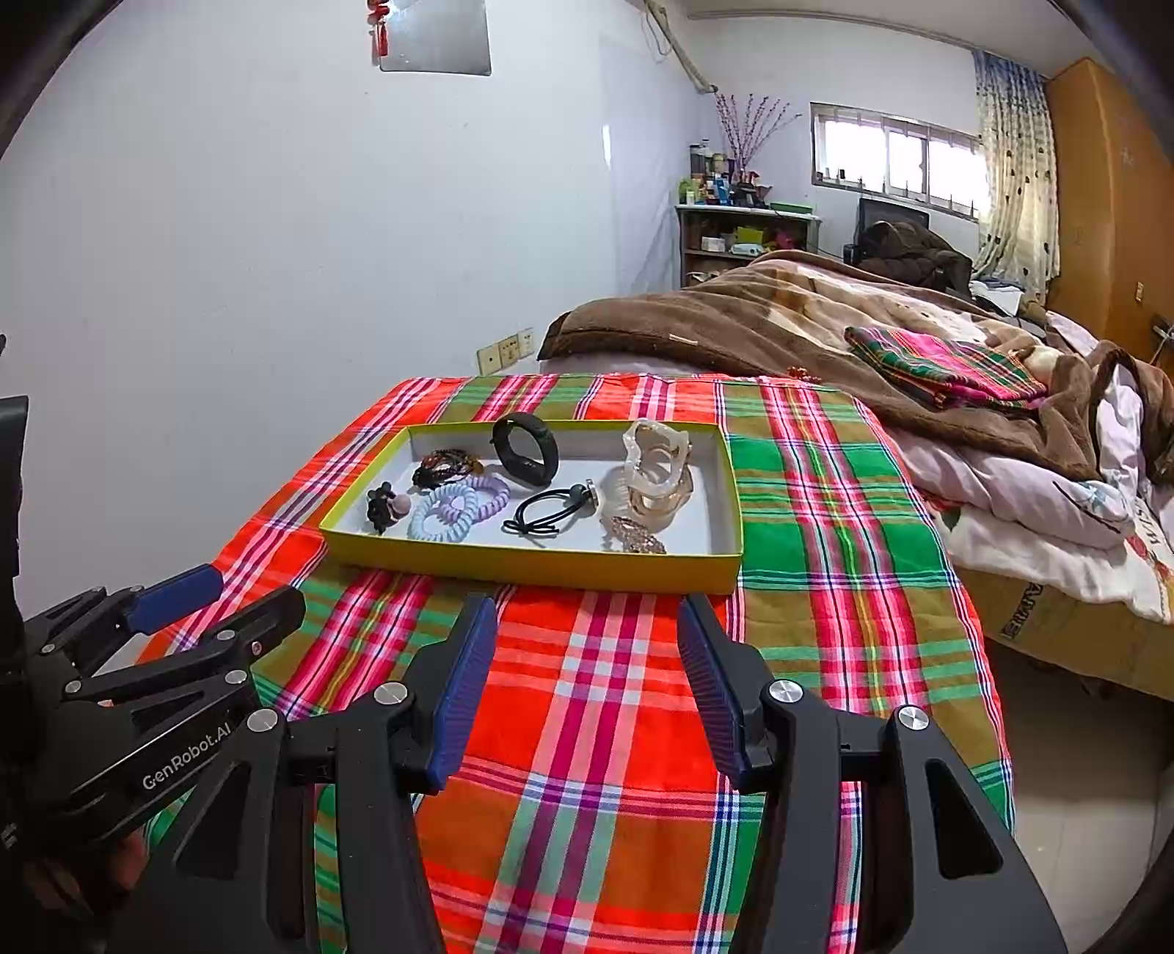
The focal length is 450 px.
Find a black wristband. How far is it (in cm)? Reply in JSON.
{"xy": [523, 468], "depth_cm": 35.7}
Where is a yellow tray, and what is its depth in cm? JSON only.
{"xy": [703, 538], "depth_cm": 29.1}
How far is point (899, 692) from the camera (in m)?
0.18
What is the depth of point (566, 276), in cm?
150.8
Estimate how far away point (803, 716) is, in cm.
6.8
